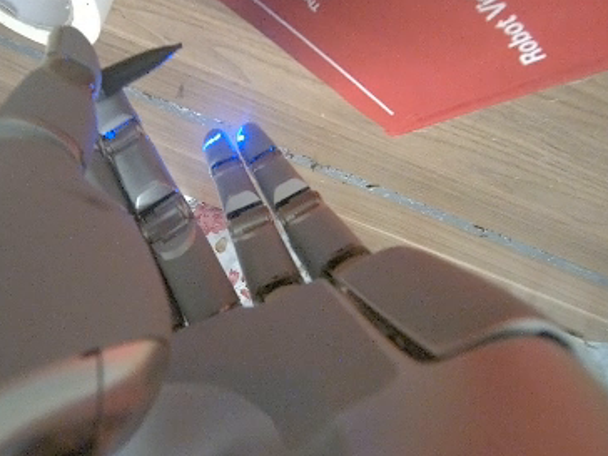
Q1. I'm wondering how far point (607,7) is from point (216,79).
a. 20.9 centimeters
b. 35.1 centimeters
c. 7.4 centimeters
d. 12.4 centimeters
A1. a. 20.9 centimeters

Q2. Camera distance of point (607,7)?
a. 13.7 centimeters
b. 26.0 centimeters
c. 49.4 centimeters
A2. a. 13.7 centimeters

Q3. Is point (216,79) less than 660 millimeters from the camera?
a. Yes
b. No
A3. a. Yes

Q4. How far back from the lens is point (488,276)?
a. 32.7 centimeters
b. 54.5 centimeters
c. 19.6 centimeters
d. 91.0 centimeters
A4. b. 54.5 centimeters

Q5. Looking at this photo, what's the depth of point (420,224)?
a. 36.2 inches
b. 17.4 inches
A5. b. 17.4 inches

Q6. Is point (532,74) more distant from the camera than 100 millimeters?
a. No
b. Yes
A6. b. Yes

